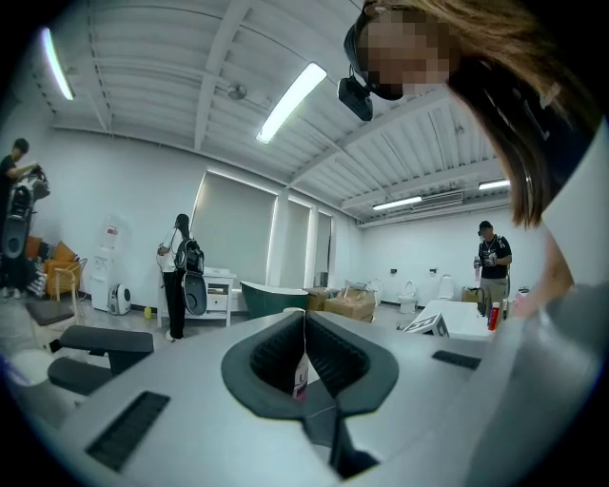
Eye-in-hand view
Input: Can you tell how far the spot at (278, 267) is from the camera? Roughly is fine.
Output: 359 centimetres.
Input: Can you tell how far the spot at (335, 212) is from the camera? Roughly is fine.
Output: 493 centimetres.
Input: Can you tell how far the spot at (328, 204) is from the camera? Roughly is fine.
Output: 438 centimetres.
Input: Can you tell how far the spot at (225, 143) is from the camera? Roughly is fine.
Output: 236 centimetres.
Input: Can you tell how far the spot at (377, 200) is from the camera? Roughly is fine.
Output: 411 centimetres.
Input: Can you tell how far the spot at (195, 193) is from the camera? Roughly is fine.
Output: 247 centimetres.
